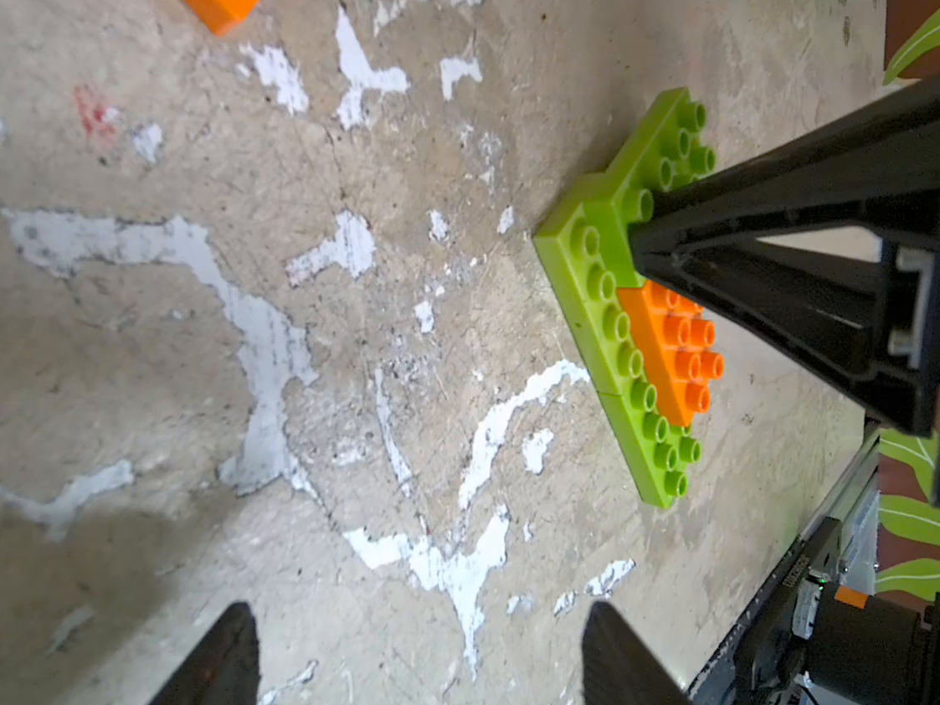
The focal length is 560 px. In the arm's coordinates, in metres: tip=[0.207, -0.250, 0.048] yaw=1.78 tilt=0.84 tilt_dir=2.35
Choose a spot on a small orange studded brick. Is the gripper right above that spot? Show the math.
Small orange studded brick: at (676, 355)
Going straight down, the gripper lands at: (305, 557)
Gap right in the image ≈ 0.140 m
Gap up in the image ≈ 0.032 m
Image right, in the arm's axes = (cos(yaw), sin(yaw)) = (cos(1.78), sin(1.78)) = (-0.208, 0.978)
Image up, in the arm's axes = (-sin(yaw), cos(yaw)) = (-0.978, -0.208)
Move = gap right × image right + gap up × image up = 0.140 × (-0.208, 0.978) + 0.032 × (-0.978, -0.208) = (-0.060, 0.130) m
Target = tip + move = (0.207, -0.250) + (-0.060, 0.130) = (0.147, -0.120) m
Length of the move = √((-0.060)² + 0.130²) = 0.143 m
Lined up (within 0.02 m)? 0.143 ≥ 0.02, so no
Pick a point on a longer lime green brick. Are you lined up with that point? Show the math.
Longer lime green brick: at (664, 459)
Going straight down, the gripper lands at: (305, 557)
Gap right in the image ≈ 0.144 m
Gap up in the image ≈ -0.006 m (measured in the arm's xy plane; from this camera angle, the point appears above the landing spot)
Image right, in the arm's axes = (cos(yaw), sin(yaw)) = (cos(1.78), sin(1.78)) = (-0.208, 0.978)
Image up, in the arm's axes = (-sin(yaw), cos(yaw)) = (-0.978, -0.208)
Move = gap right × image right + gap up × image up = 0.144 × (-0.208, 0.978) + (-0.006) × (-0.978, -0.208) = (-0.024, 0.142) m
Target = tip + move = (0.207, -0.250) + (-0.024, 0.142) = (0.183, -0.108) m
Length of the move = √((-0.024)² + 0.142²) = 0.144 m
Lined up (within 0.02 m)? 0.144 ≥ 0.02, so no
